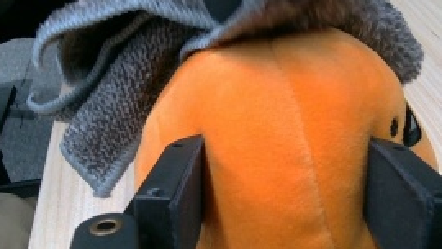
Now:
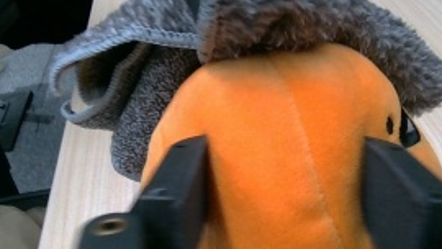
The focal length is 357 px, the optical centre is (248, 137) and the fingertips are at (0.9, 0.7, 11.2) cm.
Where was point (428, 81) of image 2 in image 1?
[406, 59]
